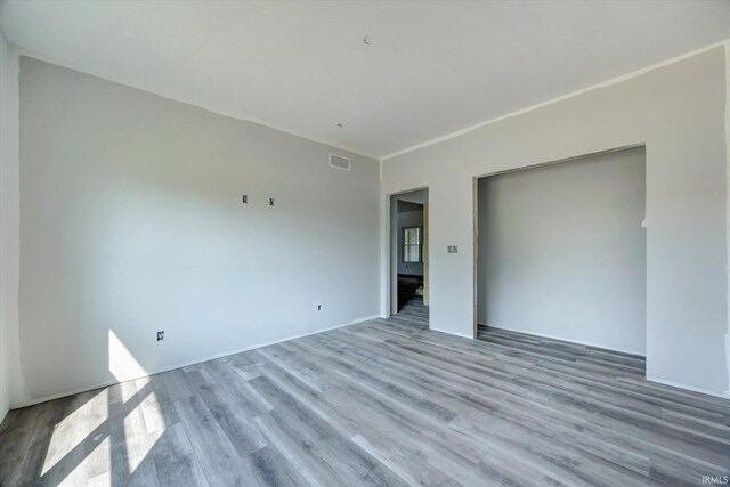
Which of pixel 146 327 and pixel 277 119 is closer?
pixel 146 327

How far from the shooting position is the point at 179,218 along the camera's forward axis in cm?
318

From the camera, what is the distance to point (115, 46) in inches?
95.0

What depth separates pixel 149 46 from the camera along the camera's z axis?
2.41 m

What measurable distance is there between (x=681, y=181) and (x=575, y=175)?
54.1 inches

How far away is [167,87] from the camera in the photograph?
3.03 metres

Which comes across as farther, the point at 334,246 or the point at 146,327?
the point at 334,246

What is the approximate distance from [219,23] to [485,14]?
6.37 ft

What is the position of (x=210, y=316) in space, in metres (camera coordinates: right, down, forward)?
(-1.82, 0.86, 3.40)

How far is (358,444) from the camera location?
1937mm

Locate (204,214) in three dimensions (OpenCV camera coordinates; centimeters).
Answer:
(-187, -33, 337)

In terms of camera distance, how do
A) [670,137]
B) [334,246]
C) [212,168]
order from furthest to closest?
[334,246] → [212,168] → [670,137]

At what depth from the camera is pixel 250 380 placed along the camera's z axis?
2875mm

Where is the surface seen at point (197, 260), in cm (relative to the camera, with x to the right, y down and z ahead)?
(-191, 20, 331)

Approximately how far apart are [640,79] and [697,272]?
6.11ft

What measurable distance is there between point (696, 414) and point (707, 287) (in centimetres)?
105

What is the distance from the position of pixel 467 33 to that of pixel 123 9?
2499mm

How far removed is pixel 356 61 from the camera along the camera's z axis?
102 inches

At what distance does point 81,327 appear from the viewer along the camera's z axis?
2.64 meters

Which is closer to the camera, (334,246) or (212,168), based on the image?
(212,168)

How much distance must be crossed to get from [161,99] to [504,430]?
14.4ft

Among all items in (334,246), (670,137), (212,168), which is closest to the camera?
(670,137)

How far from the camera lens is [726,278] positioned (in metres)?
2.41
